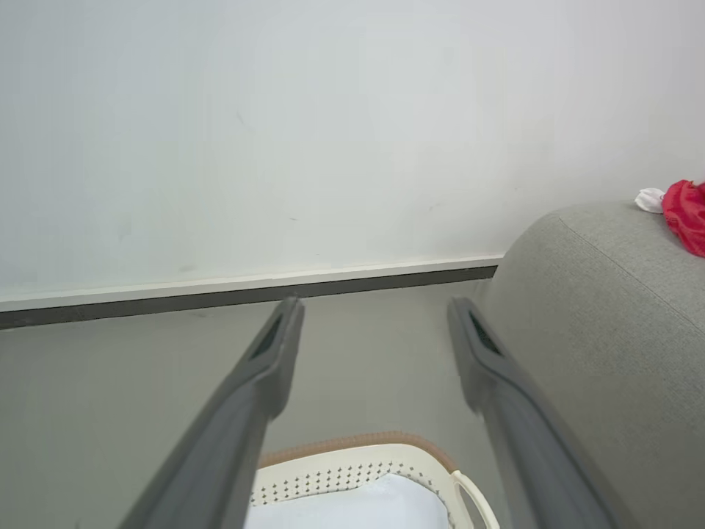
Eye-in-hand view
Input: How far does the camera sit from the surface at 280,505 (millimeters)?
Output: The surface at 280,505 is at a depth of 416 millimeters.
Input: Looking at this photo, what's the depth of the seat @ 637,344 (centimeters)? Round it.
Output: Along the camera's viewing axis, the seat @ 637,344 is 39 centimeters out.
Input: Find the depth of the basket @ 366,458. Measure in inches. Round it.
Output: From where the picture was taken, the basket @ 366,458 is about 16 inches away.
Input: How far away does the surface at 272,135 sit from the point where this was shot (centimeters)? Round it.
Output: The estimated depth of the surface at 272,135 from the camera is 60 centimeters.
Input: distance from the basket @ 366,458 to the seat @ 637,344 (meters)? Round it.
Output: The distance of the basket @ 366,458 from the seat @ 637,344 is about 0.34 meters.
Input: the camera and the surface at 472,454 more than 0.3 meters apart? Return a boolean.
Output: true
